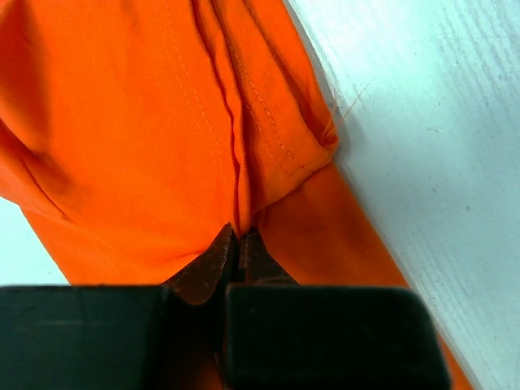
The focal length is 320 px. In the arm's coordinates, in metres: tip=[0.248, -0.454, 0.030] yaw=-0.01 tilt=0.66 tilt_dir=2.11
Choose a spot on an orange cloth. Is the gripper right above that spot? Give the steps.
Orange cloth: at (163, 121)
Going straight down, the gripper lands at: (250, 226)
Error right in the image ≈ -0.039 m
Error up in the image ≈ 0.050 m
Image right, in the arm's axes = (cos(yaw), sin(yaw)) = (cos(-0.01), sin(-0.01)) = (1.000, -0.010)
Image up, in the arm's axes = (-sin(yaw), cos(yaw)) = (0.010, 1.000)
Move = error right × image right + error up × image up = -0.039 × (1.000, -0.010) + 0.050 × (0.010, 1.000) = (-0.038, 0.050) m
New position = tip + move = (0.248, -0.454) + (-0.038, 0.050) = (0.210, -0.404) m
Distance to move = √((-0.038)² + 0.050²) = 0.063 m
Lined up (within 0.02 m)? 0.063 ≥ 0.02, so no
